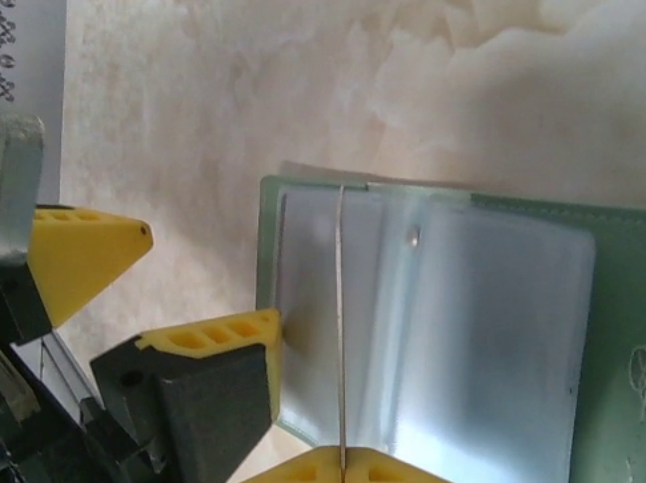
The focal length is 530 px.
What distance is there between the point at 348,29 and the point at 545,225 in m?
0.11

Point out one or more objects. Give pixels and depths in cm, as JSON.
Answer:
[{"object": "open card holder", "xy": [624, 350], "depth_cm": 11.5}, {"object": "thin black credit card", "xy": [338, 325], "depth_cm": 17.9}]

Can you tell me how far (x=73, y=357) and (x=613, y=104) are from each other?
0.53 meters

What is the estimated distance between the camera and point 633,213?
11.5 cm

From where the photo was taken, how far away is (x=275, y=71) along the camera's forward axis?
0.769ft

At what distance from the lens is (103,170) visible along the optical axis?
1.439 ft

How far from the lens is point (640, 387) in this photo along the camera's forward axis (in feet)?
0.37

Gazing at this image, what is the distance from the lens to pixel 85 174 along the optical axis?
18.86 inches

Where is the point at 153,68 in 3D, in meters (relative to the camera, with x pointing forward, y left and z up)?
(0.350, 0.109, 0.111)

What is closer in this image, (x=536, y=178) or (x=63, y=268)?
(x=536, y=178)

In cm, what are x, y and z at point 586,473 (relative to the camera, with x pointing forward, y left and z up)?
(11.9, -6.4, -5.6)

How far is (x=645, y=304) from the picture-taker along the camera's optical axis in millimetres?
112

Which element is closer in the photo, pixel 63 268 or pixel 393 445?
pixel 393 445

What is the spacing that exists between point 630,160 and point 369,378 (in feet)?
0.34

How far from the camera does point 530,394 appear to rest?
0.422 ft

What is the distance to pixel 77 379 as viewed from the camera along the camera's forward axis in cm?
50.5

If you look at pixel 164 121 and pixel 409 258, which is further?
pixel 164 121

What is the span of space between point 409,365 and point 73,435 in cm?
10.2
